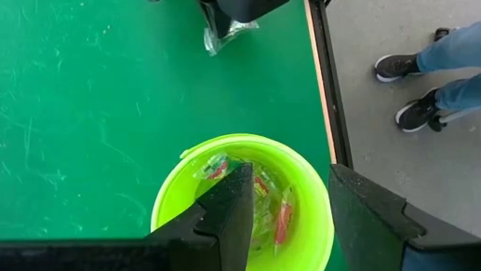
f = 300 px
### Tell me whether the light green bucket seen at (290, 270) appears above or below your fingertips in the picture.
Below

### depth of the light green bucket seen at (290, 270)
Around 26.8 centimetres

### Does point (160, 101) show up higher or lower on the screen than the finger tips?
Higher

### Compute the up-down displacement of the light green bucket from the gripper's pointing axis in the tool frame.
Down: 15.9 centimetres

